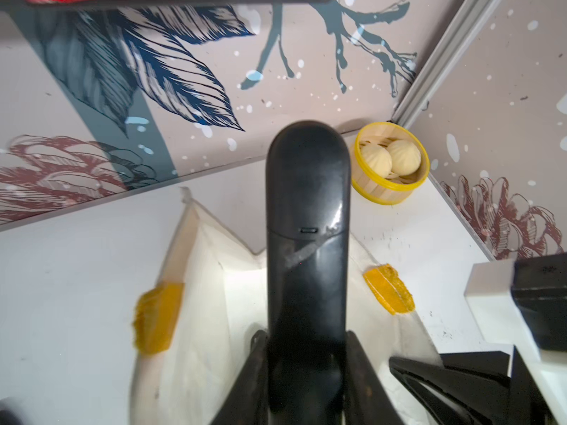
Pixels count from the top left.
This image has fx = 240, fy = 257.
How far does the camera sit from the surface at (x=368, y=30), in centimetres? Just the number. 41.9
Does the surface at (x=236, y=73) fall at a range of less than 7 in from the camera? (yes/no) No
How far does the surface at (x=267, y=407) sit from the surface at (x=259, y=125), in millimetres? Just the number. 466
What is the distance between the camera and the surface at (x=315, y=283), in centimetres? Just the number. 7.4
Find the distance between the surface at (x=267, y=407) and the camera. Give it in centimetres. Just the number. 7.9
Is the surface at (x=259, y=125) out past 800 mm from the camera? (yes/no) No
